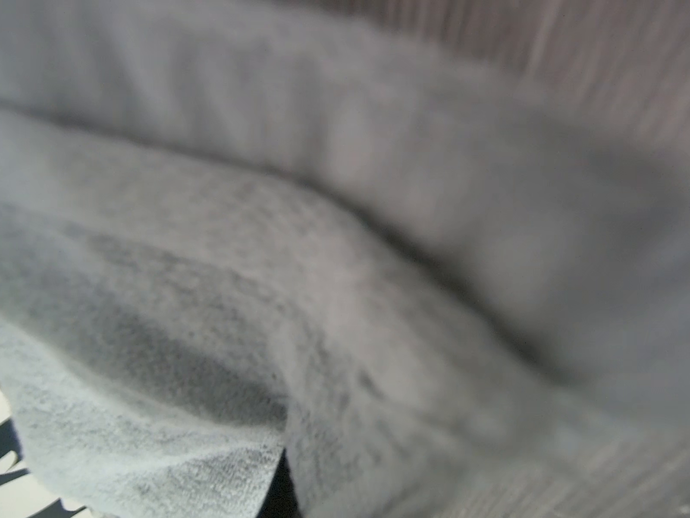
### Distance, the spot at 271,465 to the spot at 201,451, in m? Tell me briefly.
About 0.027 m.

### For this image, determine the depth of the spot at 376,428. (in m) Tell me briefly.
Close to 0.067 m.

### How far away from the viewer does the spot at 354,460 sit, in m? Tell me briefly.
Approximately 0.070 m.

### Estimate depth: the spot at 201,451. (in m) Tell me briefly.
The spot at 201,451 sits about 0.101 m away.

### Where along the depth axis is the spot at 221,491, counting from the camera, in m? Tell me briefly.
0.109 m.

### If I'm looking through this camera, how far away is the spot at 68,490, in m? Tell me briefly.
It's about 0.118 m away.

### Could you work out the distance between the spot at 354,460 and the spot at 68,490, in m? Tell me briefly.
Around 0.139 m.

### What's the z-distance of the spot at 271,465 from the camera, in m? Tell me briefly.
Somewhere near 0.096 m.

